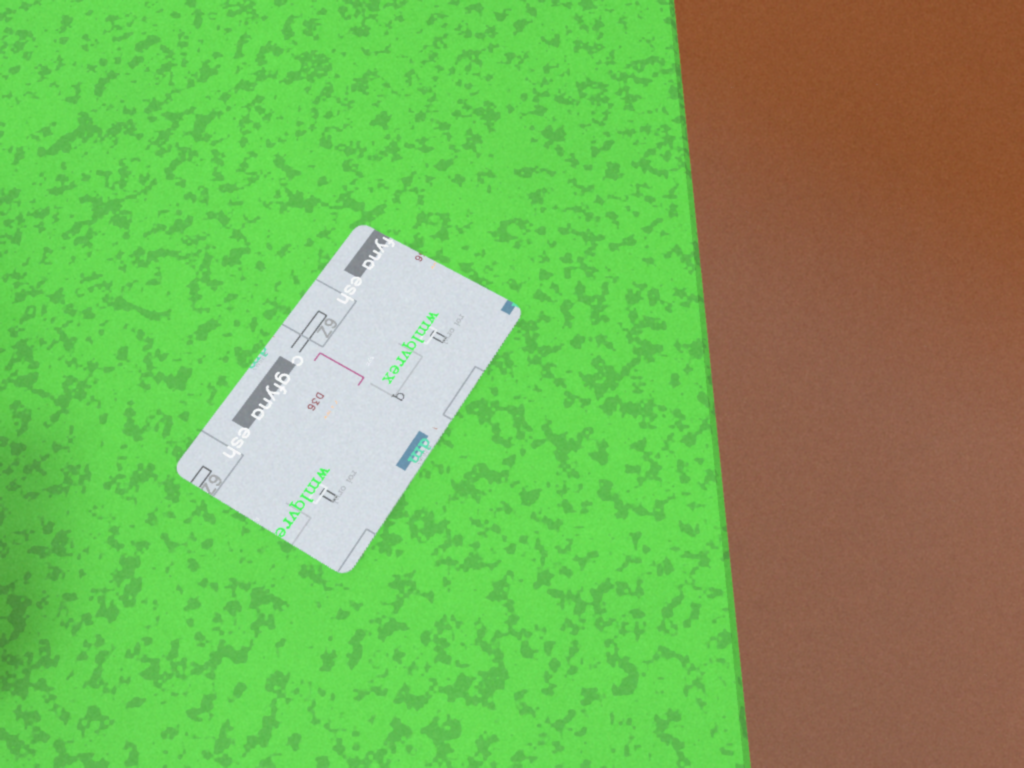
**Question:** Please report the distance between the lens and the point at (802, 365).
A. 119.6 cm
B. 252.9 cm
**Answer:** A

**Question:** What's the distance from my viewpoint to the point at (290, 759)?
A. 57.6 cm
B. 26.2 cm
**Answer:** B

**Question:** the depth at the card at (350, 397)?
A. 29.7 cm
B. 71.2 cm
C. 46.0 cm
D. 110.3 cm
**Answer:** A

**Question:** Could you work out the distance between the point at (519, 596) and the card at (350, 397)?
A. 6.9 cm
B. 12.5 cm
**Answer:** A

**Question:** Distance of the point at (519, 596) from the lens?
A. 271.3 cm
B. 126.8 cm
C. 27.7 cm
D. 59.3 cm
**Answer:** C

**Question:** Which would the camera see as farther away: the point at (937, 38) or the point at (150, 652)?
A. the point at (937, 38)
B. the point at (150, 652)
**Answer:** A

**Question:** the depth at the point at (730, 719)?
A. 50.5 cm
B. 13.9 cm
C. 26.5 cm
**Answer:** C

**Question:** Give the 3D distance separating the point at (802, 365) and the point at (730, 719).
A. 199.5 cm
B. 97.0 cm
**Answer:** B

